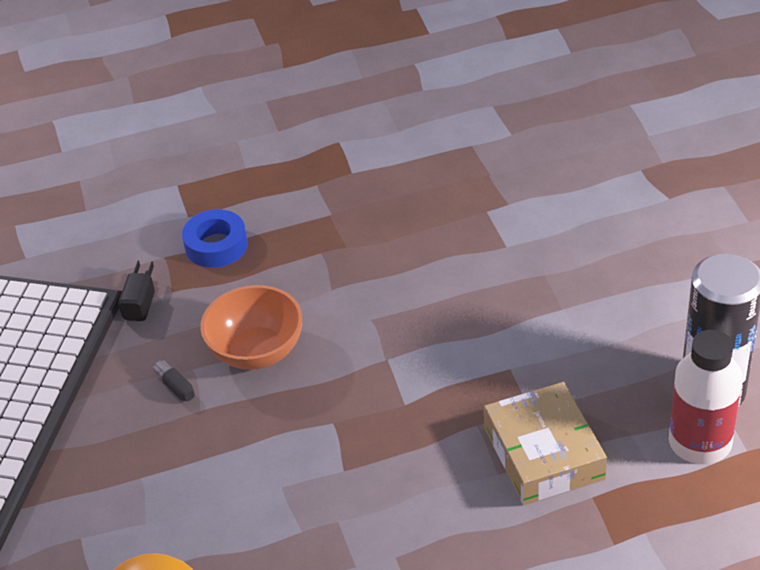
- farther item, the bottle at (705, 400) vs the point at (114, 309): The point at (114, 309).
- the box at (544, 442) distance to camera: 1.17 m.
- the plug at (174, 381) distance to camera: 1.26 m.
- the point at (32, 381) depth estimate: 1.26 m.
